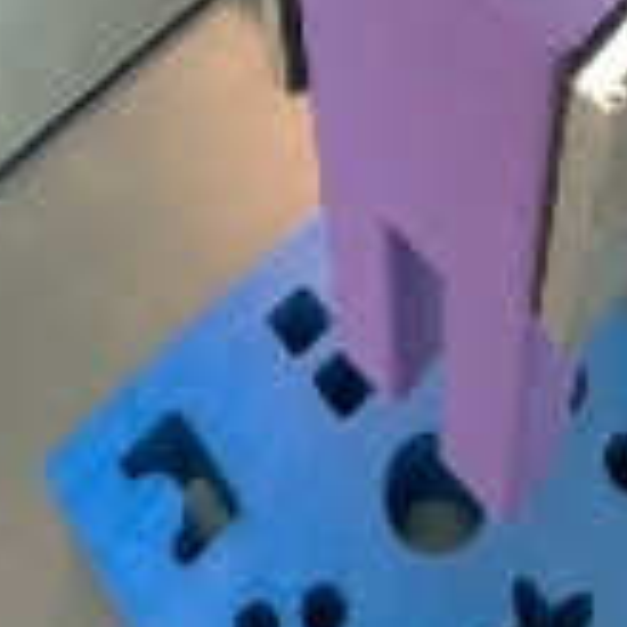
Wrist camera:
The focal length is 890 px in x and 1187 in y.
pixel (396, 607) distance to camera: 34 centimetres.
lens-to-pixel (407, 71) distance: 13 centimetres.
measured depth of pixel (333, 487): 37 centimetres.
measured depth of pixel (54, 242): 51 centimetres.
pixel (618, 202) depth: 11 centimetres.
